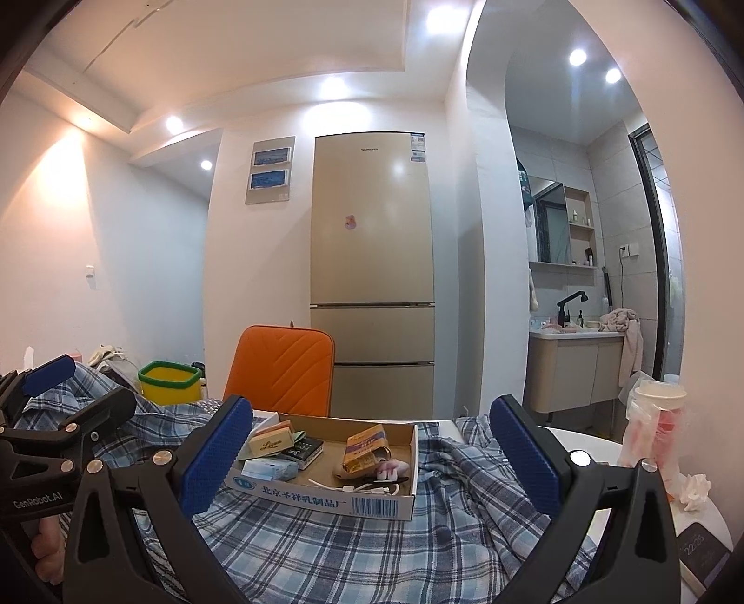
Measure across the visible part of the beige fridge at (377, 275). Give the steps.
Real size: about 50.8 cm
Opposite edges: (310, 275), (433, 275)
Size in the image = 433 - 310 = 123 px
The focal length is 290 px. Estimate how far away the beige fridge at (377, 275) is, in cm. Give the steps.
Distance from the camera = focal length * real size / size in the image = 290 * 50.8 / 123 = 119.8 cm
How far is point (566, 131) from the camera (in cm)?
145.3
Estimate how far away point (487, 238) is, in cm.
121.2
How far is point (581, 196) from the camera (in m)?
1.551
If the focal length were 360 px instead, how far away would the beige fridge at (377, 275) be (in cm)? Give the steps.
Distance from the camera = focal length * real size / size in the image = 360 * 50.8 / 123 = 148.7 cm
